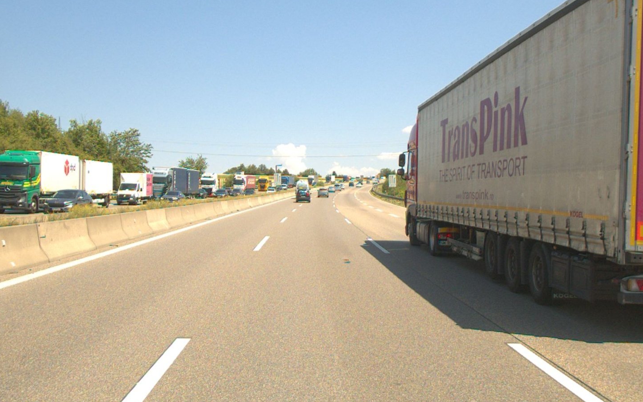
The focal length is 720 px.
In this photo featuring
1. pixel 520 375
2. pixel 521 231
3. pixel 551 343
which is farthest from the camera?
pixel 521 231

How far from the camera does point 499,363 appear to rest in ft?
22.1

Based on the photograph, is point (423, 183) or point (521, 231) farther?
point (423, 183)

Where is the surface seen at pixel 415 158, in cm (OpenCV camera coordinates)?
(297, -128, 2286)

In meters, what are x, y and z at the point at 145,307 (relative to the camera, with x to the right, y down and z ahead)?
(-2.34, 1.36, 9.62)

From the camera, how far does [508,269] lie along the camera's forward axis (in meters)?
12.5

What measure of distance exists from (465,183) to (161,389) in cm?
1085

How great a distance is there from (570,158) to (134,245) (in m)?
14.0

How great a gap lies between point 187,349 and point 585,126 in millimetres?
5494

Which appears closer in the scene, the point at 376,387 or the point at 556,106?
the point at 376,387

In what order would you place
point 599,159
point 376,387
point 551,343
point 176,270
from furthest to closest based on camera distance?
1. point 176,270
2. point 599,159
3. point 551,343
4. point 376,387

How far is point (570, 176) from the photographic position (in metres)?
9.51

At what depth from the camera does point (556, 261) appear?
1001 centimetres

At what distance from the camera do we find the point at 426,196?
65.0ft

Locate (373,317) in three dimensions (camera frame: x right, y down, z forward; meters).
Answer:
(0.66, 1.42, 9.22)

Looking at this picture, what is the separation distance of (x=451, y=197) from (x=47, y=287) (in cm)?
923

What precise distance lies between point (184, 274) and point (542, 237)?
6579 millimetres

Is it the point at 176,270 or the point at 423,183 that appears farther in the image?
the point at 423,183

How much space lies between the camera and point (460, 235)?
57.2 ft

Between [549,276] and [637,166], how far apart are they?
10.2ft

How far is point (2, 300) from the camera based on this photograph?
32.8 feet

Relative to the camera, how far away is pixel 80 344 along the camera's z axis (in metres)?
7.34

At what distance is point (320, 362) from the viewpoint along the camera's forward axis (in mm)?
6718
